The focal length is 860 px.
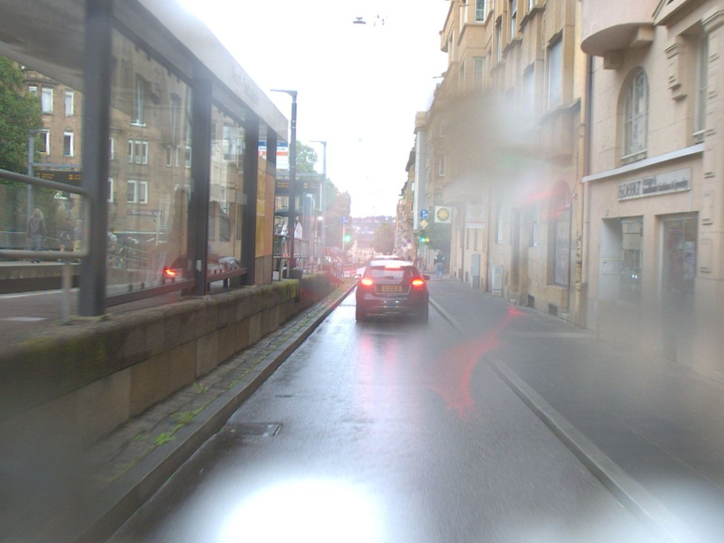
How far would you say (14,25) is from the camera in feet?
24.8

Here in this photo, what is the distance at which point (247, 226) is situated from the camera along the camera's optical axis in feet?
44.3

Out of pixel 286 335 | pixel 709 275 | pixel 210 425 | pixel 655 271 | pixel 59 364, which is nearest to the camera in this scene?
pixel 59 364

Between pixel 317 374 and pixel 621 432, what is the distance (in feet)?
16.1

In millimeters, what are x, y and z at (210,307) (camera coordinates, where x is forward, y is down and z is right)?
(9277, 370, -1613)

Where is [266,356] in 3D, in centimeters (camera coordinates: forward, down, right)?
(1224, 114, -135)

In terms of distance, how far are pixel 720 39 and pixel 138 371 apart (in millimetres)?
8241

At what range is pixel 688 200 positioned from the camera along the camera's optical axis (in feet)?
40.2

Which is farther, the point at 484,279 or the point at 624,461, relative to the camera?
the point at 484,279

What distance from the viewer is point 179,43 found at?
8043mm

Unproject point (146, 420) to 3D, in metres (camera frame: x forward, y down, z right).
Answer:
(7.17, 1.16, -1.76)

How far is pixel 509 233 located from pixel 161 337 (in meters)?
24.4

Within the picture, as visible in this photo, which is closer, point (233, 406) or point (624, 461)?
point (624, 461)

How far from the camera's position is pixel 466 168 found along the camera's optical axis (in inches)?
1553

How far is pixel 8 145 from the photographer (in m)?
48.3

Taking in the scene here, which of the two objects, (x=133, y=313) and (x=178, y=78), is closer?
(x=133, y=313)

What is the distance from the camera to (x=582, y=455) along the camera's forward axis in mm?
6658

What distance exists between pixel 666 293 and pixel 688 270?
1.13 m

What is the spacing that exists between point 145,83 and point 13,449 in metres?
3.74

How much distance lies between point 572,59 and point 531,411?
1298 centimetres

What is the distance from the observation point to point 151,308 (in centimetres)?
848

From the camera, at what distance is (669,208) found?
43.2 feet

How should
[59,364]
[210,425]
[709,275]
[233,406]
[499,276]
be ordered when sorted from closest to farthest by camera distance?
[59,364], [210,425], [233,406], [709,275], [499,276]
